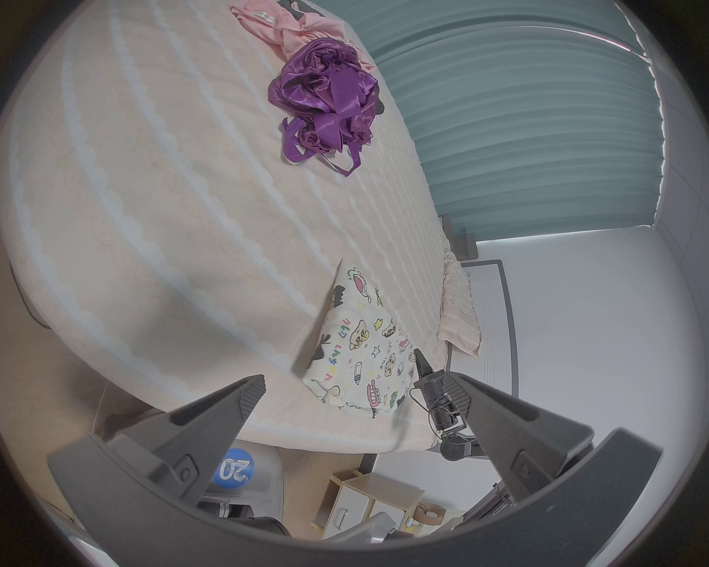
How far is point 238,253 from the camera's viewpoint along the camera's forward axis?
0.575 ft

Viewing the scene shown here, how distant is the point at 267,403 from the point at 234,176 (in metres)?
0.255

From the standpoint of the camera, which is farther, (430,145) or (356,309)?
(430,145)

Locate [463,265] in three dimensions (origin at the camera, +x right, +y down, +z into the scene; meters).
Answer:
(0.980, -0.157, 1.572)

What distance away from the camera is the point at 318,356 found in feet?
0.686

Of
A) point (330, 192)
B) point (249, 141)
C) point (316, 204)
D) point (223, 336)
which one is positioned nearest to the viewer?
point (223, 336)

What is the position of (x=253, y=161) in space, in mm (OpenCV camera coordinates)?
(-120, -145, 189)

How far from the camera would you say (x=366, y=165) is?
0.427 metres

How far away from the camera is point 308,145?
0.244 m

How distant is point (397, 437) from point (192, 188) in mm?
688

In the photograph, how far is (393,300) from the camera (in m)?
0.478

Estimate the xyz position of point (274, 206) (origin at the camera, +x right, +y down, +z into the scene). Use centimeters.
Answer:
(-9.7, -9.4, 21.4)

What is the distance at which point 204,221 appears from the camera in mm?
146

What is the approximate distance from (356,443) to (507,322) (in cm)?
128.3

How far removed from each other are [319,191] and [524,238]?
202.9cm

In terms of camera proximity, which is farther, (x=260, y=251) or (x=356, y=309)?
(x=356, y=309)

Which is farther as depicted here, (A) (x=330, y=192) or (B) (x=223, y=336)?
(A) (x=330, y=192)

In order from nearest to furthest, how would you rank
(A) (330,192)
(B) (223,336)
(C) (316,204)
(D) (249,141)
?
1. (B) (223,336)
2. (D) (249,141)
3. (C) (316,204)
4. (A) (330,192)

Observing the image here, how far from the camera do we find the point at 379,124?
21.71 inches

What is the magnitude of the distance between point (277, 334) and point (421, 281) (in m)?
0.614

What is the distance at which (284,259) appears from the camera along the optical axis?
22.4 centimetres

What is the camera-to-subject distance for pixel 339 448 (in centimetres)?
28.3

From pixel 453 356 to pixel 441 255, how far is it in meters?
0.661
